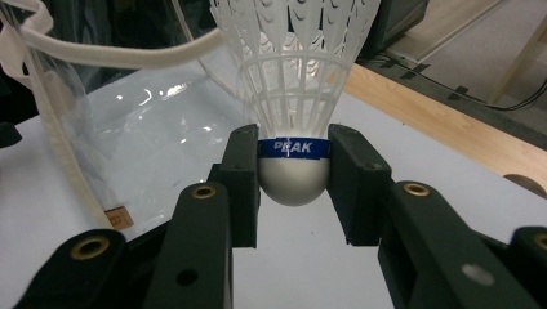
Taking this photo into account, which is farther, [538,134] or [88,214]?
[538,134]

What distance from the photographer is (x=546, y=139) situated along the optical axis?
1.248 m

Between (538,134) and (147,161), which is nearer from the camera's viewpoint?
(147,161)

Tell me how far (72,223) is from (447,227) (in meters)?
0.370

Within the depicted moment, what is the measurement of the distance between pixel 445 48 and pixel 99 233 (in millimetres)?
2159

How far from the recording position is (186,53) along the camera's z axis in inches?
5.97

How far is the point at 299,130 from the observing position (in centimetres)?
9.9

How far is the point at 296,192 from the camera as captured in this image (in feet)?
0.318

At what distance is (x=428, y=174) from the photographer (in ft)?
1.080

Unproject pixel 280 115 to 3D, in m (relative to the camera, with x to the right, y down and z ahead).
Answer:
(0.003, -0.014, 0.098)

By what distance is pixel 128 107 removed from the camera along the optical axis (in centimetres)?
43.7

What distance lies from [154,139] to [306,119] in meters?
0.339

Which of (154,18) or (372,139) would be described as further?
(154,18)

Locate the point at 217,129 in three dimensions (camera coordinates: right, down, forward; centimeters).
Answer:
(-7.8, -3.5, 39.5)

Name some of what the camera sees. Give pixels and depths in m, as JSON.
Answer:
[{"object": "shuttlecock", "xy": [293, 97], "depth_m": 0.095}]

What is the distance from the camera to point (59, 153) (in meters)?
0.206

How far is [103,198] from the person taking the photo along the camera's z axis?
0.862ft

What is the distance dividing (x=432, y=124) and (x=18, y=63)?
19.27 inches
